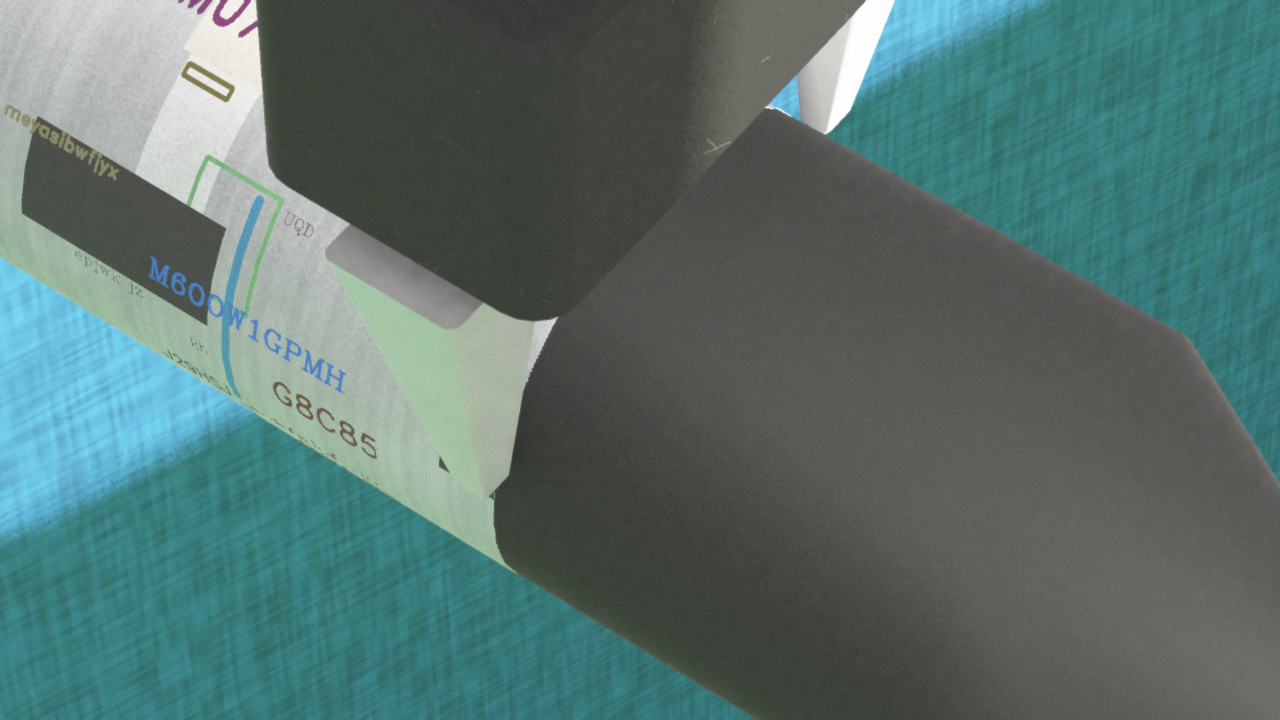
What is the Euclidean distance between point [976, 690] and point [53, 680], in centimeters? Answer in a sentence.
Point [976, 690] and point [53, 680] are 71.0 cm apart.

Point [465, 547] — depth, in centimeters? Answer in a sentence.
The photo places point [465, 547] at a depth of 147.6 cm.

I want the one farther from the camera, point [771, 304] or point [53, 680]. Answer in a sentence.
When point [771, 304] and point [53, 680] are compared by camera distance, the farther is point [53, 680].

